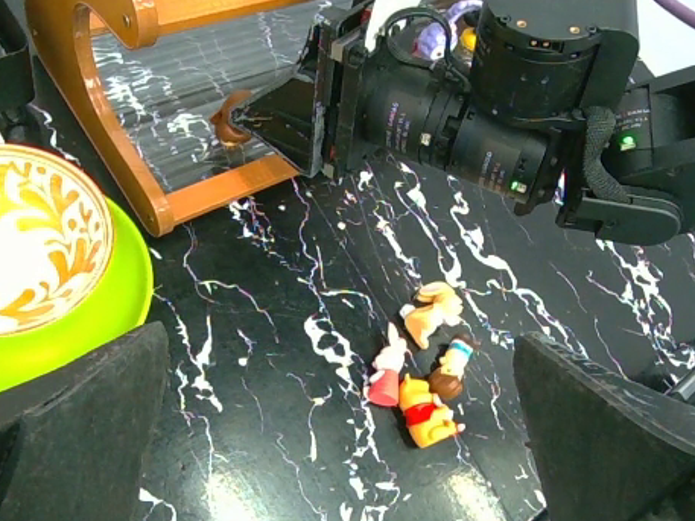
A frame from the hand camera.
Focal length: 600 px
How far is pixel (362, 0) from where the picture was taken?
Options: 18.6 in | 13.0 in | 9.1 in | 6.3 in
13.0 in
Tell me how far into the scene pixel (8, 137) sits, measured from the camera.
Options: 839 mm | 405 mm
405 mm
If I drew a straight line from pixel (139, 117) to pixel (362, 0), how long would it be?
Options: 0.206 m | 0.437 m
0.206 m
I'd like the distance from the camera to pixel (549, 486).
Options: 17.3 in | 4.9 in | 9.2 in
4.9 in
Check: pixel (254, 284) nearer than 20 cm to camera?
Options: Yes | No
No
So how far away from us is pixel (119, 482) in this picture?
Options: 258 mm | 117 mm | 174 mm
117 mm
